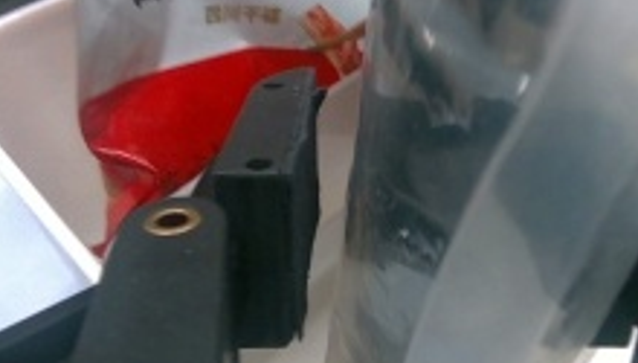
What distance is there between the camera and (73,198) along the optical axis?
0.656 feet

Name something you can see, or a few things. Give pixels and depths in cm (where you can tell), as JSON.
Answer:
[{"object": "bag", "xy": [514, 94]}, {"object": "bin", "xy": [13, 76], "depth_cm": 18.9}]

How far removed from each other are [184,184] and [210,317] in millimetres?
113

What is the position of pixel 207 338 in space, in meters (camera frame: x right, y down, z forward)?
(-0.010, 0.015, 0.061)

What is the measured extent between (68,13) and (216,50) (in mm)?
44

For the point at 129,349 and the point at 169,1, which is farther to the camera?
the point at 169,1

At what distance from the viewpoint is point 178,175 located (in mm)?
172

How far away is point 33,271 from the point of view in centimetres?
24.3

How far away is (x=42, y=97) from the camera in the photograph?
19.6cm

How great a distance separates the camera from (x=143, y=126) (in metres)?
0.172

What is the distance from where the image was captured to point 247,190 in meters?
0.082

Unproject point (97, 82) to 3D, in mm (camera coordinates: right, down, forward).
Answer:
(-53, -24, 156)

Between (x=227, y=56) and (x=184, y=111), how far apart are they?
0.031 meters

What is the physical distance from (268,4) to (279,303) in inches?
5.49

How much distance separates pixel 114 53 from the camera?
0.159 metres

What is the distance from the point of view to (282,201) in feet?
0.268
